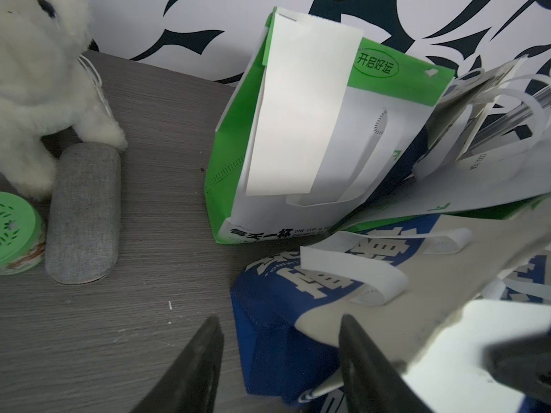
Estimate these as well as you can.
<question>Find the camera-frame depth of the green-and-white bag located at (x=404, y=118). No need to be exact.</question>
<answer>217 millimeters.</answer>
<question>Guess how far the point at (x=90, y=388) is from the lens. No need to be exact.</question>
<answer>232 millimeters.</answer>
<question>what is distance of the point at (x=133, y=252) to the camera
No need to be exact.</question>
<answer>286 millimeters.</answer>
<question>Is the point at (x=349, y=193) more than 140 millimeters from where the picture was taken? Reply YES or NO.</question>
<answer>YES.</answer>
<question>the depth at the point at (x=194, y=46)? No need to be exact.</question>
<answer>389 millimeters.</answer>
